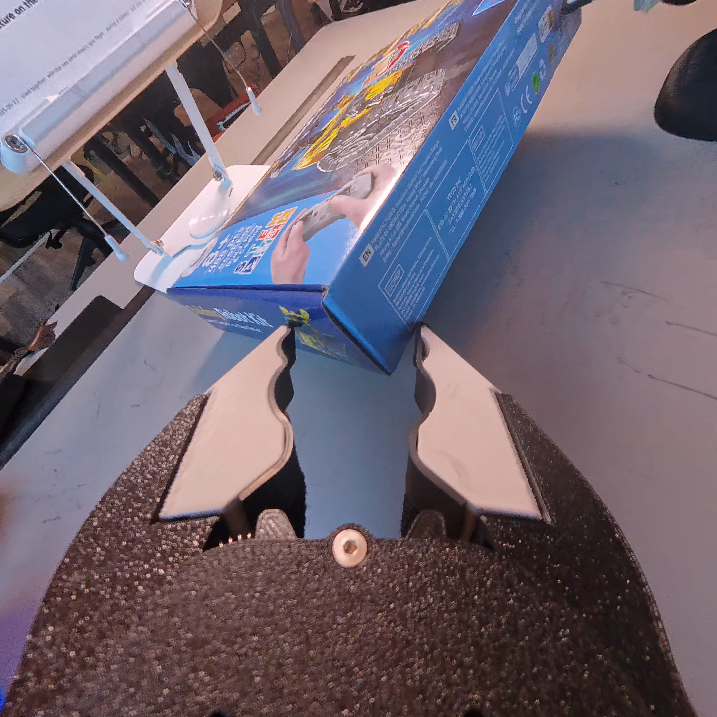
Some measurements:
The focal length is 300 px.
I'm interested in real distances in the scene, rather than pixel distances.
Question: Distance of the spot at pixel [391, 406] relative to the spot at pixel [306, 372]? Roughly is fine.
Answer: ~0.08 metres

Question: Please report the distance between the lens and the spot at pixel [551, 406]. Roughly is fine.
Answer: ~0.18 metres

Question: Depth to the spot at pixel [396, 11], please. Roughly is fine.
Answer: ~0.52 metres

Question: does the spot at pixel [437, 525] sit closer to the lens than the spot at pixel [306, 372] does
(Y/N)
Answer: Y

